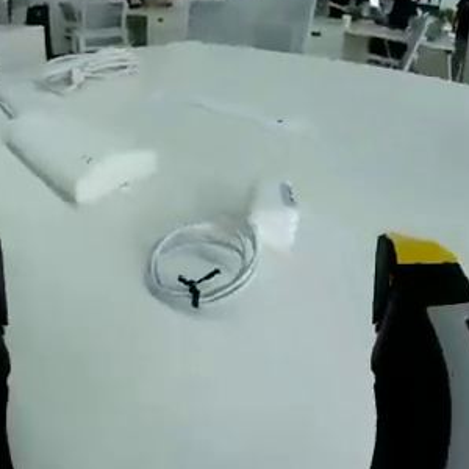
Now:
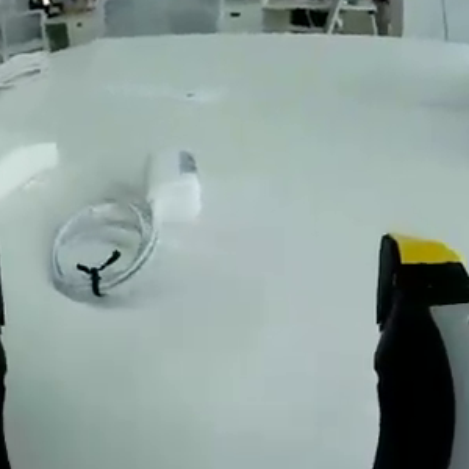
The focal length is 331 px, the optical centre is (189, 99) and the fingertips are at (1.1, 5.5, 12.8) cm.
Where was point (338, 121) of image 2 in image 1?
[417, 171]
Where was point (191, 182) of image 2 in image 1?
[290, 214]
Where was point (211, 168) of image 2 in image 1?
[307, 202]
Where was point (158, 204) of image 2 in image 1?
[259, 230]
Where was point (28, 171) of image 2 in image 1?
[125, 176]
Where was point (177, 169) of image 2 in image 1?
[279, 200]
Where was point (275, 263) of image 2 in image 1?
[355, 299]
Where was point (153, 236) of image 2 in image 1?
[255, 260]
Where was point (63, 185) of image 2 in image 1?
[158, 195]
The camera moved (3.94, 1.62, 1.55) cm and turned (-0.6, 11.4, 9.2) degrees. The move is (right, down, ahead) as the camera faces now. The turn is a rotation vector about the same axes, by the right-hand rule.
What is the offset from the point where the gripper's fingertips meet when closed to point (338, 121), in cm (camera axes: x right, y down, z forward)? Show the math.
Same point in image 1: (417, 171)
Lens distortion: too large to triangulate
Depth by eye: about 33.0 cm
Right of the camera: about 16.0 cm
Down from the camera: about 2.3 cm
From the fingertips = (right, down, depth) - fingertips = (16.0, 2.3, 33.0) - (1.1, 5.5, 12.8) = (14.9, -3.2, 20.2) cm
Would the fingertips close on that exact spot? no
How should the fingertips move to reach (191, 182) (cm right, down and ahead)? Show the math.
Same point in image 1: (290, 214)
Lens distortion: too large to triangulate
Depth by eye: about 20.0 cm
Right of the camera = (x - centre x) * depth / focal length = (191 - 189) * 20.0 / 331 = 0.1 cm
Down from the camera = (y - centre y) * depth / focal length = (182 - 99) * 20.0 / 331 = 5.0 cm
From the fingertips = (right, down, depth) - fingertips = (0.1, 5.0, 20.0) - (1.1, 5.5, 12.8) = (-1.0, -0.5, 7.2) cm
Would the fingertips close on that exact spot? no
